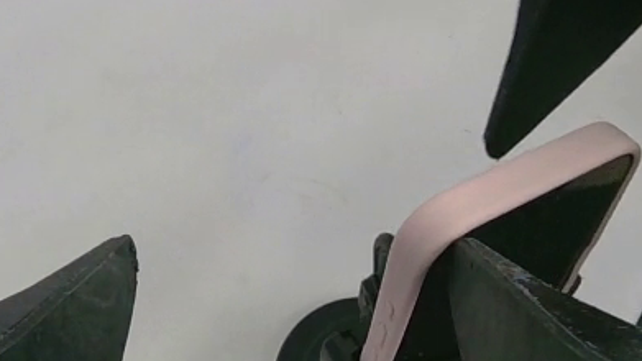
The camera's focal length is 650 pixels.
> Along the tool's pointing axis, how far past the tip is the pink-cased phone?
6 mm forward.
> Would the gripper have to move left or right to meet the pink-cased phone?
Right!
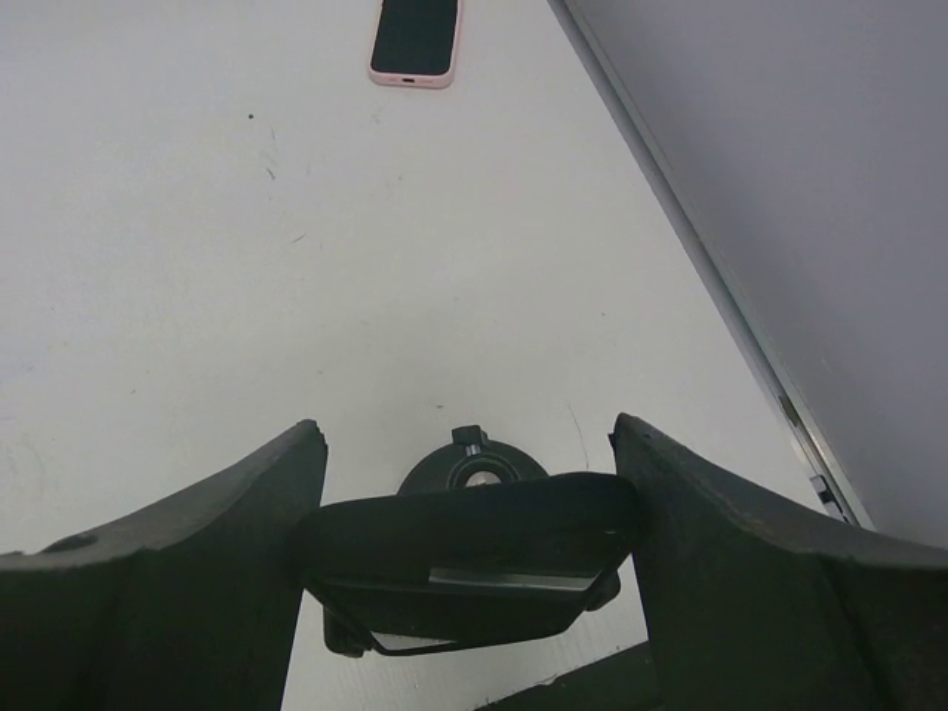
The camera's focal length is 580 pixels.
> Along the tool's pointing axis, how far past the tip is the pink-cased phone?
426 mm forward.
> Would the gripper have to move left or right to meet the black strip near (619, 682)?
Right!
